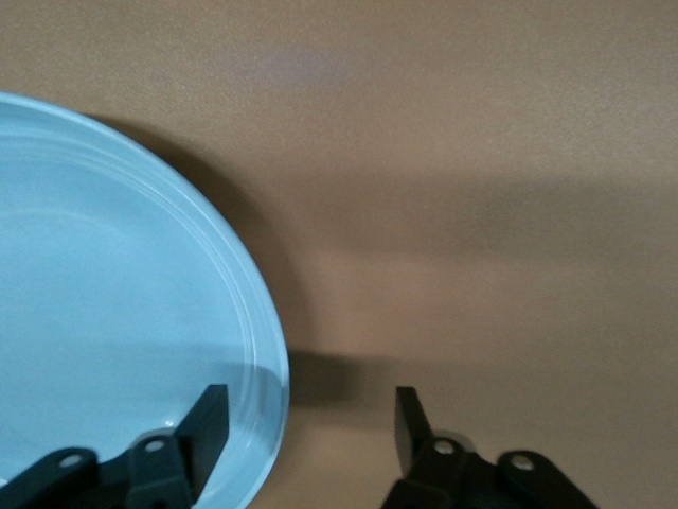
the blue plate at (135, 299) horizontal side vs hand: Left
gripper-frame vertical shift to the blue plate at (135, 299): Up by 1.7 inches
